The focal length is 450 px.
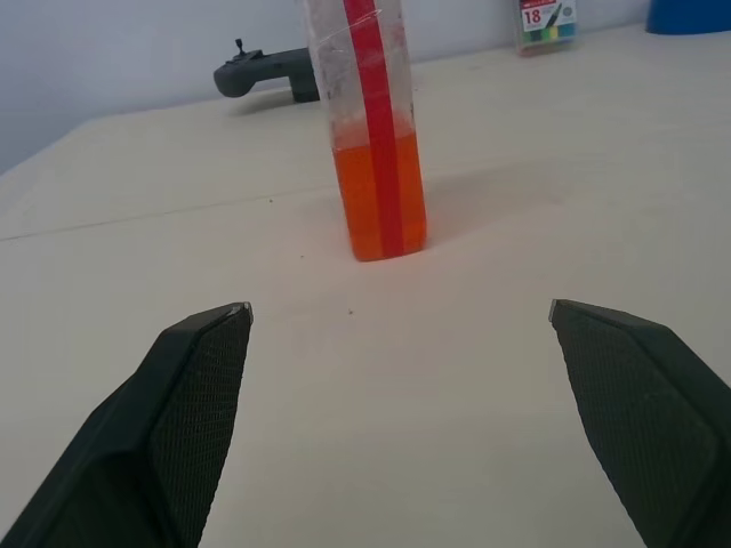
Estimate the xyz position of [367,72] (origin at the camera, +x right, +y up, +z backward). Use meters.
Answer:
(0.000, 0.091, -0.200)

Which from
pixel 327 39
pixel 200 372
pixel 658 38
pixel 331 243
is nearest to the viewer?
pixel 200 372

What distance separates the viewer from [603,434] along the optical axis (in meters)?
0.082

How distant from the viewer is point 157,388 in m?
0.064

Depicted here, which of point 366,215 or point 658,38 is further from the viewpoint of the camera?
point 658,38

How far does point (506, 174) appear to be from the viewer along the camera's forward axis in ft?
0.976

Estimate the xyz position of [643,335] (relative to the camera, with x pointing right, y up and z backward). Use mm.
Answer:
(45, -10, -74)

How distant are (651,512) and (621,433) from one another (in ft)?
0.040

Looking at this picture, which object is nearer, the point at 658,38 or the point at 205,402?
the point at 205,402

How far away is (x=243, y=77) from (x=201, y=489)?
54.0cm

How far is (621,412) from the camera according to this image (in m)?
0.076

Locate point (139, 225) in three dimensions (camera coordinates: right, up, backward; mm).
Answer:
(-170, 38, -333)

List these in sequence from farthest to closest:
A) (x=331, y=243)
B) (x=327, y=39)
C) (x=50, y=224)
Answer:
(x=50, y=224), (x=331, y=243), (x=327, y=39)

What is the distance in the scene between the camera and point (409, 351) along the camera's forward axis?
18.1 centimetres

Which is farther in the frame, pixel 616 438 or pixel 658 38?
pixel 658 38

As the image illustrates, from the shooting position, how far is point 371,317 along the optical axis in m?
0.202

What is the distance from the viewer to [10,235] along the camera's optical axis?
36.3 cm

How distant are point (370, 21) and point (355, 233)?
0.323 feet

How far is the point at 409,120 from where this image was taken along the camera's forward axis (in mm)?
212

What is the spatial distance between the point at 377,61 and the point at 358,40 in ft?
0.039

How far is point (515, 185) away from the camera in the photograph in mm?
282

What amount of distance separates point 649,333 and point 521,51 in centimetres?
59.6

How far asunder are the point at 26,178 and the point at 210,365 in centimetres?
56.0
